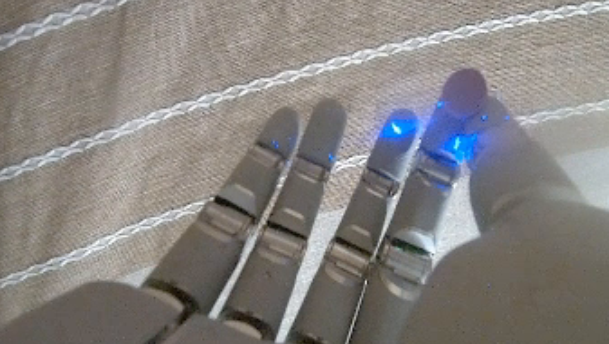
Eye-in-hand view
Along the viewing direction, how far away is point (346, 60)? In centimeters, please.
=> 47 centimeters.
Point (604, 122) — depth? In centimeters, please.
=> 50 centimeters.
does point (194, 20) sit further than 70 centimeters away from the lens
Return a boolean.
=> False
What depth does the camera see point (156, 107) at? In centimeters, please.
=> 48 centimeters.
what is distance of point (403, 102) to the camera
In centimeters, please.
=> 48 centimeters.
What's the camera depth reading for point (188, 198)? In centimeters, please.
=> 51 centimeters.
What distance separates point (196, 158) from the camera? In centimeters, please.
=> 50 centimeters.
